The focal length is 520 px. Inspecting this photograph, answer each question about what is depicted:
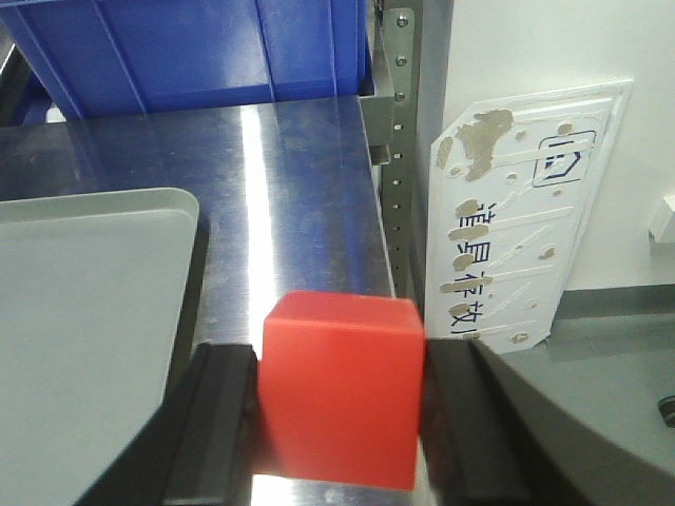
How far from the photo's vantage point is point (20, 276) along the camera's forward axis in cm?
36.9

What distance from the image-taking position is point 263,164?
45.0 cm

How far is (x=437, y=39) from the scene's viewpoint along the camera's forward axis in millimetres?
731

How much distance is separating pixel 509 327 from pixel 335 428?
112.2cm

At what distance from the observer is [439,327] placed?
1.107 m

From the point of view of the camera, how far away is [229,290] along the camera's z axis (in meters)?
0.355

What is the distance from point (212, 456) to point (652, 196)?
107.0 cm

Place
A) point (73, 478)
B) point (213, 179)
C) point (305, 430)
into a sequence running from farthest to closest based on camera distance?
point (213, 179) → point (73, 478) → point (305, 430)

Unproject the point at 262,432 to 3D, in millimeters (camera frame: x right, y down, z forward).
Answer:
(-14, 37, 98)

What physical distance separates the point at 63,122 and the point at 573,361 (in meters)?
1.128

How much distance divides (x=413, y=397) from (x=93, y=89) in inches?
20.47

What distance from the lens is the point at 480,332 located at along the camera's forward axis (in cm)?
114.5

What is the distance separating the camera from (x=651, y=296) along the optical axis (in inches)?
46.80

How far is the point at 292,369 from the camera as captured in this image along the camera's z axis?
0.097 m

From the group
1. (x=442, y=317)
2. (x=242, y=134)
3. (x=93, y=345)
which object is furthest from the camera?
(x=442, y=317)

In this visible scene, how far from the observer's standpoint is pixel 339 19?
1.546 feet

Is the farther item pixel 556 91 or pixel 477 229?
pixel 477 229

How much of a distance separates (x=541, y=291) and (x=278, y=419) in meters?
1.074

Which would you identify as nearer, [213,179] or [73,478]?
[73,478]

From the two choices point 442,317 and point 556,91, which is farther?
point 442,317

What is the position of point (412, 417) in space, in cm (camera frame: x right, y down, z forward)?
(1.4, 3.3, 9.6)

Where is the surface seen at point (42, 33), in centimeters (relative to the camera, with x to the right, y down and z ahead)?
(-26.1, -18.0, 46.7)

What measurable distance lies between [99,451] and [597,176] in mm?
869
